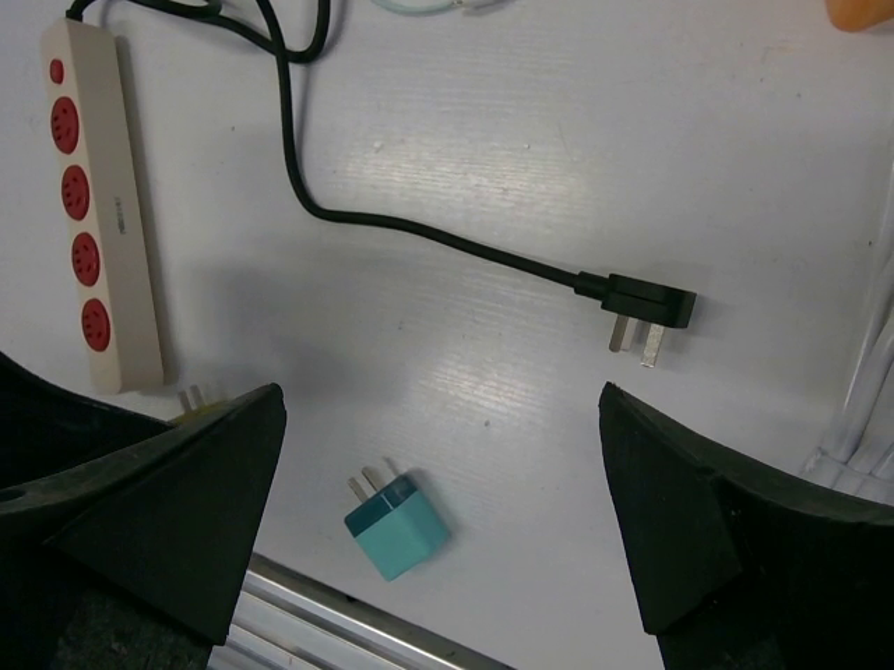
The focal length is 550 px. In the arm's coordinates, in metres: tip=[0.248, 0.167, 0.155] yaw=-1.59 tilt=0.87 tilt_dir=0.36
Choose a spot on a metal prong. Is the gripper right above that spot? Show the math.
Metal prong: pixel (657, 331)
Where the gripper would land: (564, 345)
Offset right in the picture ~ 0.046 m
Offset up in the picture ~ 0.010 m
Picture right, in the arm's axes = (cos(yaw), sin(yaw)) = (cos(-1.59), sin(-1.59)) = (-0.019, -1.000)
Picture up, in the arm's axes = (-sin(yaw), cos(yaw)) = (1.000, -0.019)
Move = offset right * picture right + offset up * picture up = 0.046 * (-0.019, -1.000) + 0.010 * (1.000, -0.019) = (0.009, -0.046) m
Goal = tip + move = (0.248, 0.167) + (0.009, -0.046) = (0.257, 0.121) m
Length of the move = sqrt(0.009**2 + (-0.046)**2) = 0.047 m
Lined up (within 0.02 m)? 0.047 >= 0.02, so no
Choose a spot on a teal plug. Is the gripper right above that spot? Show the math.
Teal plug: pixel (396, 524)
Where the gripper would land: (564, 345)
Offset right in the picture ~ -0.084 m
Offset up in the picture ~ -0.101 m
Picture right, in the arm's axes = (cos(yaw), sin(yaw)) = (cos(-1.59), sin(-1.59)) = (-0.019, -1.000)
Picture up, in the arm's axes = (-sin(yaw), cos(yaw)) = (1.000, -0.019)
Move = offset right * picture right + offset up * picture up = -0.084 * (-0.019, -1.000) + (-0.101) * (1.000, -0.019) = (-0.099, 0.086) m
Goal = tip + move = (0.248, 0.167) + (-0.099, 0.086) = (0.149, 0.253) m
Length of the move = sqrt((-0.099)**2 + 0.086**2) = 0.131 m
Lined up (within 0.02 m)? 0.131 >= 0.02, so no
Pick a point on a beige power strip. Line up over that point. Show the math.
Beige power strip: pixel (88, 119)
Where the gripper would land: (564, 345)
Offset right in the picture ~ -0.307 m
Offset up in the picture ~ 0.138 m
Picture right, in the arm's axes = (cos(yaw), sin(yaw)) = (cos(-1.59), sin(-1.59)) = (-0.019, -1.000)
Picture up, in the arm's axes = (-sin(yaw), cos(yaw)) = (1.000, -0.019)
Move = offset right * picture right + offset up * picture up = -0.307 * (-0.019, -1.000) + 0.138 * (1.000, -0.019) = (0.144, 0.304) m
Goal = tip + move = (0.248, 0.167) + (0.144, 0.304) = (0.392, 0.471) m
Length of the move = sqrt(0.144**2 + 0.304**2) = 0.336 m
Lined up already (within 0.02 m)? 0.336 >= 0.02, so no
